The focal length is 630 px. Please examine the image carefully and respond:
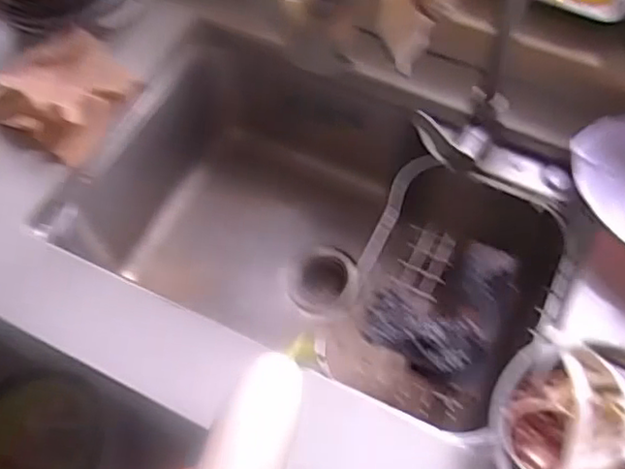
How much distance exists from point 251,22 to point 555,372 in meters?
0.698

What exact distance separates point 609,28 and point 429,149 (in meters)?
0.264

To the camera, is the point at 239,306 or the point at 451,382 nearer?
the point at 451,382

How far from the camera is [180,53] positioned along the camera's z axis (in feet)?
3.103

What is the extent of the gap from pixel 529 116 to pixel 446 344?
0.321m

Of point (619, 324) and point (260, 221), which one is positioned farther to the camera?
point (260, 221)

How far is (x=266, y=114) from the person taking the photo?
103.8 centimetres

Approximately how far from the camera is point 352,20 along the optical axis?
57.1 cm

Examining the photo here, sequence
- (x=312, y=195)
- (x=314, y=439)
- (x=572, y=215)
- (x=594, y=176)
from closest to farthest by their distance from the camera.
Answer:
1. (x=314, y=439)
2. (x=594, y=176)
3. (x=572, y=215)
4. (x=312, y=195)

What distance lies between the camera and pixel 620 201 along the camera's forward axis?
0.730m

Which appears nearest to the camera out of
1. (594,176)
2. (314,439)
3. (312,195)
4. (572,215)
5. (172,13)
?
(314,439)

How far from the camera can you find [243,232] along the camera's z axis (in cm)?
104.3

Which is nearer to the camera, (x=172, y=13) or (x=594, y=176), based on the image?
(x=594, y=176)

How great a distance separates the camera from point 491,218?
87.6cm

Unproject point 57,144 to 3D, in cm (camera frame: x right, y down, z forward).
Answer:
(-32.5, -11.4, 80.9)

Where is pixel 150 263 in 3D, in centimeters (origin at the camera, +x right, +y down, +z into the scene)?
(-25.5, 4.5, 100.0)

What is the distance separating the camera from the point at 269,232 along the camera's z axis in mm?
1041

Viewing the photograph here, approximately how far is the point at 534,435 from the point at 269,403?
0.296 m

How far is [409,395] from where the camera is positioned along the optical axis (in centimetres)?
77.5

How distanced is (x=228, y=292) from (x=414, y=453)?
1.525 ft

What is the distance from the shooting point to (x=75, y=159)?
827 millimetres

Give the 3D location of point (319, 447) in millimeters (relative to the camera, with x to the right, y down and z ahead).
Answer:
(7, 215, 642)

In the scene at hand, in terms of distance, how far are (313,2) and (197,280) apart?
555 mm
